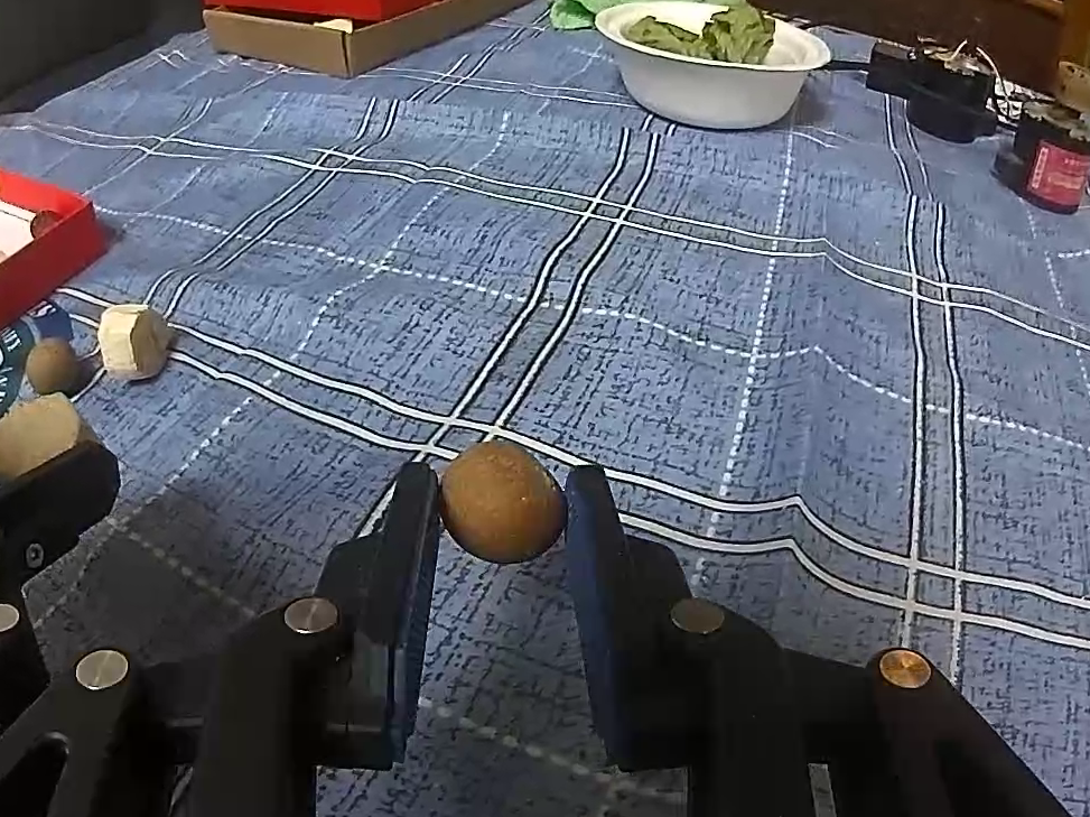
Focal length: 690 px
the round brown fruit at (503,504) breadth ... 2.2 cm
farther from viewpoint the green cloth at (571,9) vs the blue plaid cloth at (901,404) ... the green cloth
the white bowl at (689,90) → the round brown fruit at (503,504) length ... 32.6 cm
